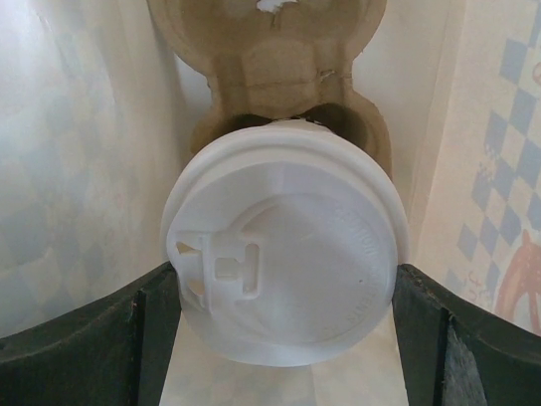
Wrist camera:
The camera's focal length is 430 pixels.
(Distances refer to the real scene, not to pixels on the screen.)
How far is the point at (377, 300) from the point at (340, 156)? Reply in plain English.
=> ~5.1cm
Need the farther of the point at (113, 305) and the point at (246, 137) from the camera. Reply in plain English.
=> I think the point at (246, 137).
Where along the depth axis is the point at (377, 300), counting from the camera? Reply in plain English.
=> 14.5cm from the camera.
I want the one farther from the camera, the point at (340, 156) or the point at (499, 361). Reply in plain English.
=> The point at (340, 156) is more distant.
Let me know the depth of the point at (270, 360). Reply in plain English.
=> Roughly 15.7cm from the viewpoint.
